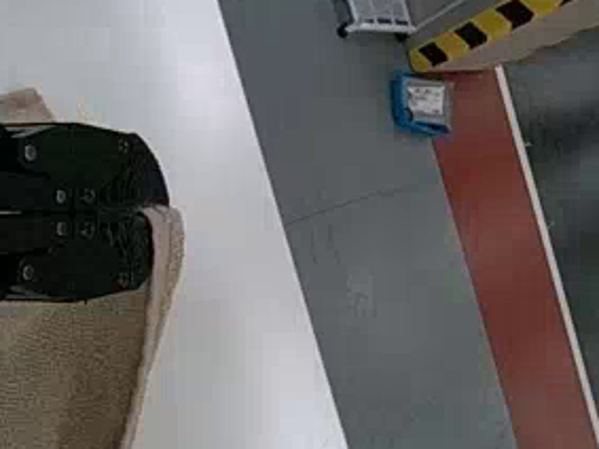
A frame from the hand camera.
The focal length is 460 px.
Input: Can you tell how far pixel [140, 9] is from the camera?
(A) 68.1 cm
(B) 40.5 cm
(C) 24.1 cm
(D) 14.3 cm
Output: B
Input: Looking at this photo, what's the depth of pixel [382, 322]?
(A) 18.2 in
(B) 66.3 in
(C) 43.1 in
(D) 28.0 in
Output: B
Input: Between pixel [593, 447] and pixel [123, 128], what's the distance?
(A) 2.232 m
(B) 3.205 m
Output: B
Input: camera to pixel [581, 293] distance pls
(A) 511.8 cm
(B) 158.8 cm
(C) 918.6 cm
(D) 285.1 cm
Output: D
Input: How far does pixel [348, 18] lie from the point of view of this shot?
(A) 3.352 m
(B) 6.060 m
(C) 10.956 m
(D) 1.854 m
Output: D
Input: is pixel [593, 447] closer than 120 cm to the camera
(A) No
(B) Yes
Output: A
